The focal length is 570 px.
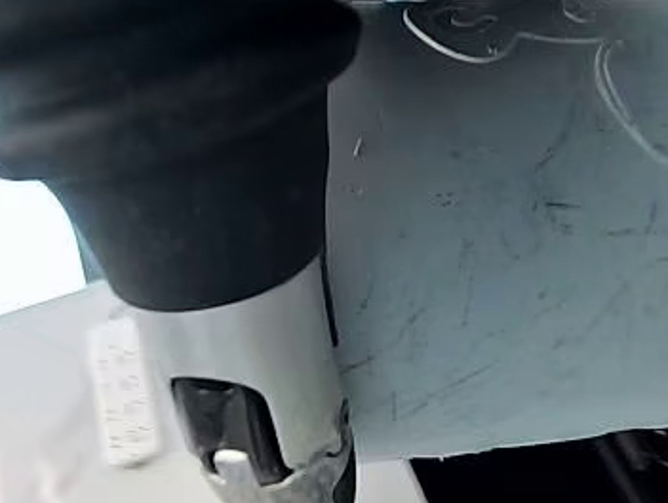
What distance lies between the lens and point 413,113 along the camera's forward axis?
0.078m

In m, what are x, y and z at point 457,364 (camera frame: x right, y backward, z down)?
(0.016, -0.077, 0.015)

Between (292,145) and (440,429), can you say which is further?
(440,429)

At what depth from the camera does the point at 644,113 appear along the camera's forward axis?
82mm

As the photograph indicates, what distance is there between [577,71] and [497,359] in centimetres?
4.2

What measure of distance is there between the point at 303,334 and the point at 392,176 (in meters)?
0.024

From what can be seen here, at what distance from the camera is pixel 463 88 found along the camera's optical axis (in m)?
0.081

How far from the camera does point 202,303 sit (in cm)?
6.3

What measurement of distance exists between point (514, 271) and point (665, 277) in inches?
0.88

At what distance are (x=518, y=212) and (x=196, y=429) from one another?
49 mm

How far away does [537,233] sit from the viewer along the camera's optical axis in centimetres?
7.6

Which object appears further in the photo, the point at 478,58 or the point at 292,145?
the point at 478,58

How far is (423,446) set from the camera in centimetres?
8.6

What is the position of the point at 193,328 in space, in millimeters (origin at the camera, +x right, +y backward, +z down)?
(-16, -63, 9)

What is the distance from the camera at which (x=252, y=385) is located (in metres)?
0.066

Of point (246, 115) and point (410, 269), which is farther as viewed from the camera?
point (410, 269)

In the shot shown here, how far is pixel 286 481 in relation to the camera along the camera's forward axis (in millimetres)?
69

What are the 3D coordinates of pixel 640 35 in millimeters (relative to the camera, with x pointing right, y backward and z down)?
(44, -85, -31)

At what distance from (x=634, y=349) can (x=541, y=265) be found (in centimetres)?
2.1

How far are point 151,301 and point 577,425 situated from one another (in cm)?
6.5

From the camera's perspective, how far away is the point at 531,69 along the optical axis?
0.083m
